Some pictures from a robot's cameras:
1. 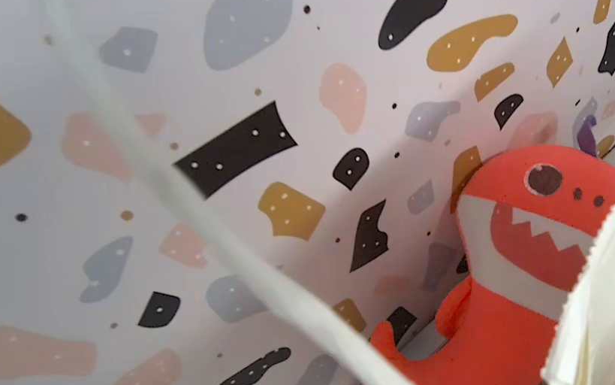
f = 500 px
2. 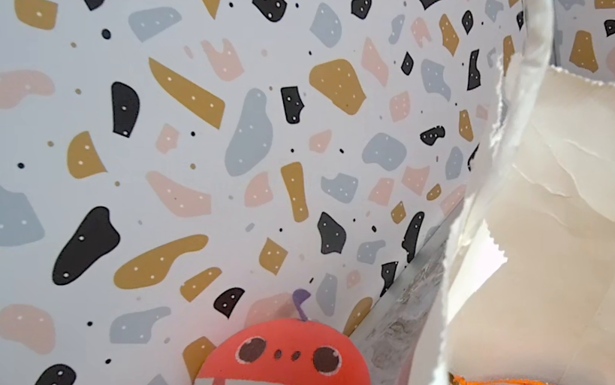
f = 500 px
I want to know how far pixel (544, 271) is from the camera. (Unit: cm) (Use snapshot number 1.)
26.3 centimeters, roughly.

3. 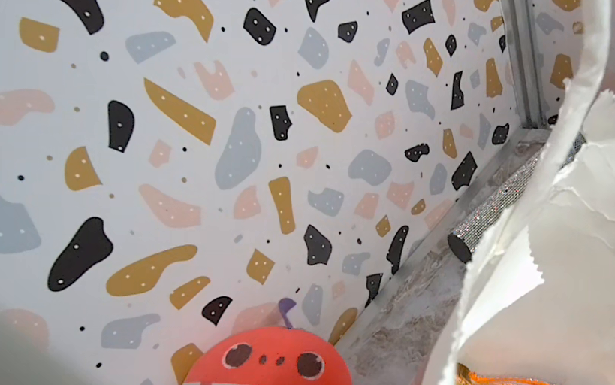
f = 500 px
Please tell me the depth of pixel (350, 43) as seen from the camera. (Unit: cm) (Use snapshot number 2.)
It's about 48.4 centimeters away.

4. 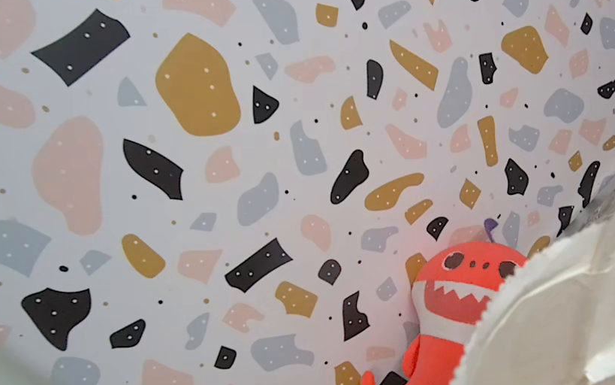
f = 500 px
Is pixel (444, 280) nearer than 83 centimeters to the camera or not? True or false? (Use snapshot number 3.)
true

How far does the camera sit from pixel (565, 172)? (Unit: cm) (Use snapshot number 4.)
I'd say 55.9 centimeters.

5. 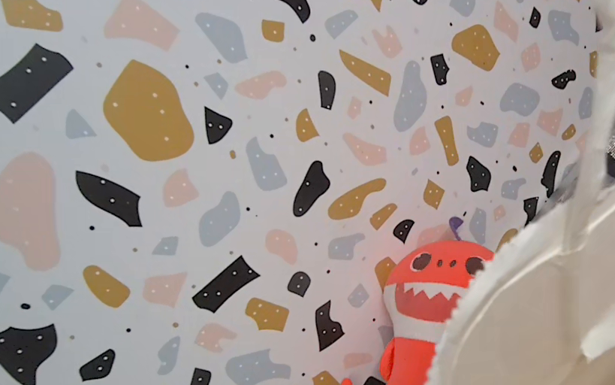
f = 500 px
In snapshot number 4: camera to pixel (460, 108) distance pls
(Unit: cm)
The camera is 50.6 centimeters from pixel (460, 108).

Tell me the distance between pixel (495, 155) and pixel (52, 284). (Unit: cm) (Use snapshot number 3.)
Estimated: 53.5 centimeters.

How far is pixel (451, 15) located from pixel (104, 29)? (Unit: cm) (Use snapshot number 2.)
Around 34.5 centimeters, point to point.

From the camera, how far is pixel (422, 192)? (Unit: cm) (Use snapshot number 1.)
Approximately 31.7 centimeters.

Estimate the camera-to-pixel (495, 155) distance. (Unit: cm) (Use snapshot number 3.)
About 69.4 centimeters.

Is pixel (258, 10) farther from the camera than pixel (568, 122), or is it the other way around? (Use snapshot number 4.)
Pixel (568, 122), it's more distant.

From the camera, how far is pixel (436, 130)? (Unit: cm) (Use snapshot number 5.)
It's about 53.6 centimeters away.

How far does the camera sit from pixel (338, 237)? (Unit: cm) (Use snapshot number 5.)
I'd estimate 50.7 centimeters.

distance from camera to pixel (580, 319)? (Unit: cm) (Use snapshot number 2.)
It's roughly 19.8 centimeters from the lens.

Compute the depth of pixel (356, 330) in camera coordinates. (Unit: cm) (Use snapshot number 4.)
The camera is 50.2 centimeters from pixel (356, 330).

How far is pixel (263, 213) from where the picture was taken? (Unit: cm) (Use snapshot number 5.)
Pixel (263, 213) sits about 48.1 centimeters away.

